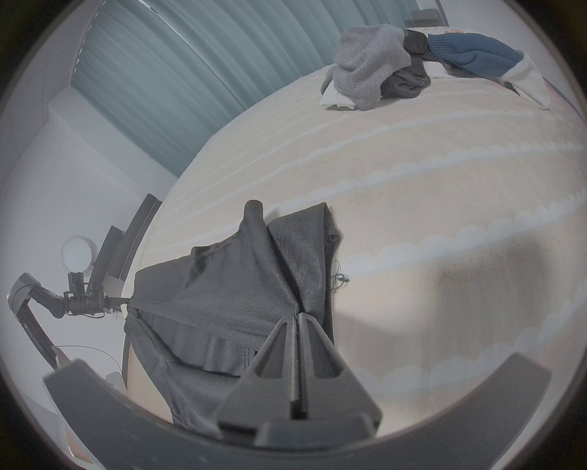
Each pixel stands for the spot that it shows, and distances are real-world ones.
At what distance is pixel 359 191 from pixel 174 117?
2.129 metres

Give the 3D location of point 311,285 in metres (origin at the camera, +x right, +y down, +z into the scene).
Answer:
(0.012, 0.034, 0.103)

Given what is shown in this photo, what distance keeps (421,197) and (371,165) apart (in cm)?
6.0

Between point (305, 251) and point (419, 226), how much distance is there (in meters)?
0.086

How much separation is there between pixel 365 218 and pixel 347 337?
0.088m

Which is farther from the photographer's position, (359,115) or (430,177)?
(359,115)

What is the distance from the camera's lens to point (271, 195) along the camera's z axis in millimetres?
200

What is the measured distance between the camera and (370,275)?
0.099 m

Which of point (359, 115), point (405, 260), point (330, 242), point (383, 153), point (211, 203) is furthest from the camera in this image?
point (211, 203)

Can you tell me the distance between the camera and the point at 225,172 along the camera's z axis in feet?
1.193

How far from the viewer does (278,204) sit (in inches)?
7.25

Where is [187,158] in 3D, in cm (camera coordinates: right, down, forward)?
(-142.4, -103.2, 176.1)

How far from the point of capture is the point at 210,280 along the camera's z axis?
0.564 feet

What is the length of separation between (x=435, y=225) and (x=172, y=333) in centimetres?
32.2

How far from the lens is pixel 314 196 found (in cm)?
16.1

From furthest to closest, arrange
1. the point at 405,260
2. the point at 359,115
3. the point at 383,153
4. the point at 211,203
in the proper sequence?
1. the point at 211,203
2. the point at 359,115
3. the point at 383,153
4. the point at 405,260

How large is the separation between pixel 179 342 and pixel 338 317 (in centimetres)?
20.5

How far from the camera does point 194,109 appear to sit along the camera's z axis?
116.3 centimetres

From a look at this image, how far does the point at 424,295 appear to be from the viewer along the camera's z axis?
7.5cm

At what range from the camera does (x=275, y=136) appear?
311 millimetres

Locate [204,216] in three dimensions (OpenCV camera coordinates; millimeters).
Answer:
(-178, -38, 293)

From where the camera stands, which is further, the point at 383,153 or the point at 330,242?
the point at 383,153

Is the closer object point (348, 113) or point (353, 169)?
point (353, 169)
